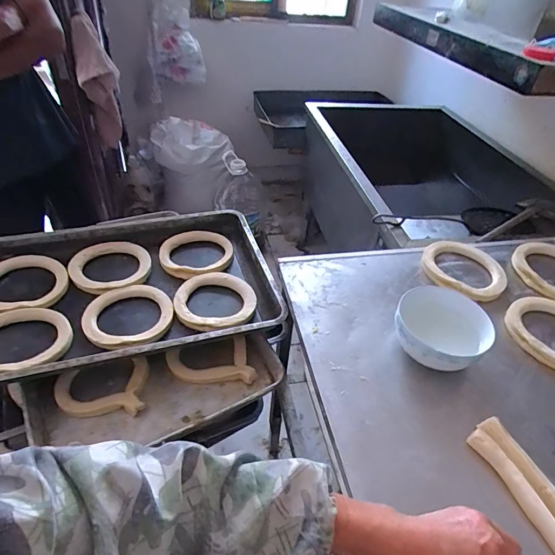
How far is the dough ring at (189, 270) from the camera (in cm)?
95.7
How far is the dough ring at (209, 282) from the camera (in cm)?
83.0
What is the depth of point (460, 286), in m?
0.84
